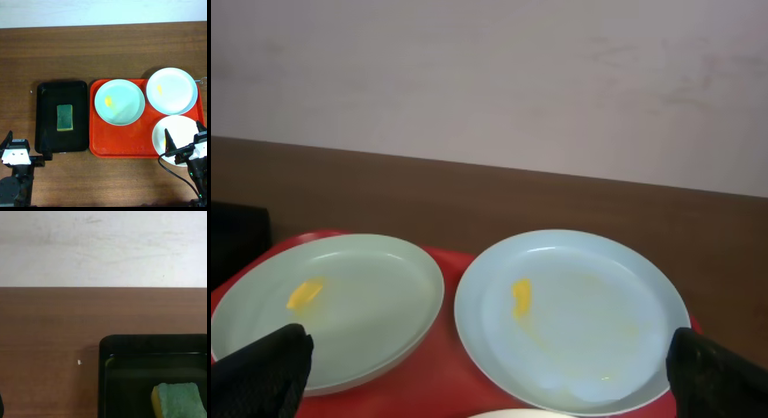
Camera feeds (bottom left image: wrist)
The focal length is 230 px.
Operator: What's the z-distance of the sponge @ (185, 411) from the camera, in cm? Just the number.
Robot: 24.4
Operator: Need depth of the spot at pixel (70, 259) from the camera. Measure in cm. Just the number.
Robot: 59.8
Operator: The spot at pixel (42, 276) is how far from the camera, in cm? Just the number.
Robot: 62.0
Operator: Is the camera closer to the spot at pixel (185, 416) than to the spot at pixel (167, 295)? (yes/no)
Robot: yes
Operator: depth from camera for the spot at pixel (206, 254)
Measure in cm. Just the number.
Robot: 58.0
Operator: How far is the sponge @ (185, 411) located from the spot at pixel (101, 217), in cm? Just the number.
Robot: 46.4
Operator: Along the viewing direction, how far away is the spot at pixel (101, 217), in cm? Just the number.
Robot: 54.6
